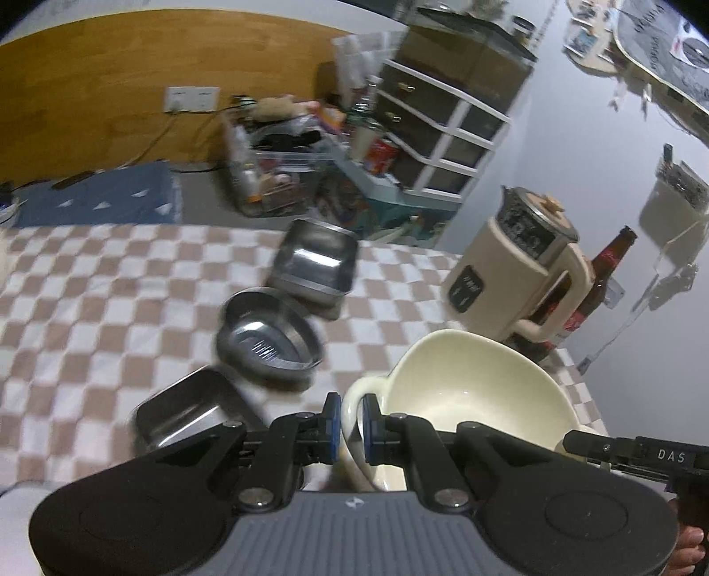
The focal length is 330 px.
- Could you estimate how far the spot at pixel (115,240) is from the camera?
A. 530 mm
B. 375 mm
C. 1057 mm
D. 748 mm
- B. 375 mm
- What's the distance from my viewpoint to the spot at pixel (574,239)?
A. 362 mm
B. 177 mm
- A. 362 mm
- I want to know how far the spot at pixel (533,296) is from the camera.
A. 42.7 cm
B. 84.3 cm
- A. 42.7 cm
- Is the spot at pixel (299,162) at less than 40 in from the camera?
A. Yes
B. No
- A. Yes
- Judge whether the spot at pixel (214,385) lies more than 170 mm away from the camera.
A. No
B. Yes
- B. Yes
